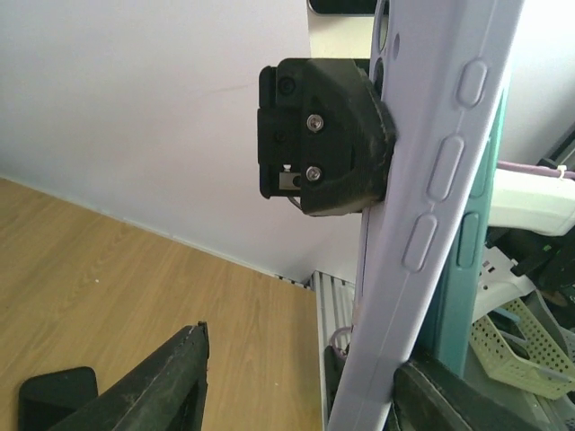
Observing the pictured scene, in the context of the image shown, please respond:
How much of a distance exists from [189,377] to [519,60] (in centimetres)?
70.2

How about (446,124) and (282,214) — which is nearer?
(446,124)

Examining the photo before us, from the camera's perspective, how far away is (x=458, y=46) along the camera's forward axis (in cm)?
5.6

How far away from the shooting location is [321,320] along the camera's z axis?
2.295 feet

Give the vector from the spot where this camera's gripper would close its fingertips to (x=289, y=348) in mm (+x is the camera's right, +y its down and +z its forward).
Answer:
(5, 190, 513)

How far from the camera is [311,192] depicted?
0.490ft

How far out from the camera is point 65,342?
45.8 cm

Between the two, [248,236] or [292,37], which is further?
[248,236]

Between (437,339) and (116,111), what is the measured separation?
68.9 cm

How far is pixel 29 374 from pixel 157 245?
0.300 meters

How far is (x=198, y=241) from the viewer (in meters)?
0.772

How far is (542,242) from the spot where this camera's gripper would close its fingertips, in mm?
396

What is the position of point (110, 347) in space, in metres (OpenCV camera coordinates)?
(-0.240, 0.175, 0.479)

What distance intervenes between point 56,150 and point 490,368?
0.998 meters

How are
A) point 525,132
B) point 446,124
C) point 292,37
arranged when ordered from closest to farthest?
point 446,124 → point 292,37 → point 525,132

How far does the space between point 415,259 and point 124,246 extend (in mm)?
653

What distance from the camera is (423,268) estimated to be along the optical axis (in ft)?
0.221

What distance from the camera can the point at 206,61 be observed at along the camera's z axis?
23.20 inches

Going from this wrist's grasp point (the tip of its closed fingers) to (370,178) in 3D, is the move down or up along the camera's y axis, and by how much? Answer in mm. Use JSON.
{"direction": "up", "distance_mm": 45}

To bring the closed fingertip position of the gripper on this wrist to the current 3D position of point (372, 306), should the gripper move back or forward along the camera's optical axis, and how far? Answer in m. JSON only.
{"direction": "back", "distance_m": 0.022}

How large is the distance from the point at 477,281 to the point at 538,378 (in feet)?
2.930

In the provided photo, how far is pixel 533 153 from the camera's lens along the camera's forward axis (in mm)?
653

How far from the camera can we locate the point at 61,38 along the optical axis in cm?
57.5

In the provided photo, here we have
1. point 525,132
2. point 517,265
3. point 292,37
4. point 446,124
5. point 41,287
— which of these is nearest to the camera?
point 446,124

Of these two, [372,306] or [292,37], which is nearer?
[372,306]

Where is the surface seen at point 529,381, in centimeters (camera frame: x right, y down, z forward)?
(52.4, 34.9, 75.1)

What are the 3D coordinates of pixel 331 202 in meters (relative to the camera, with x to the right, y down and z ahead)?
(0.017, -0.006, 0.133)
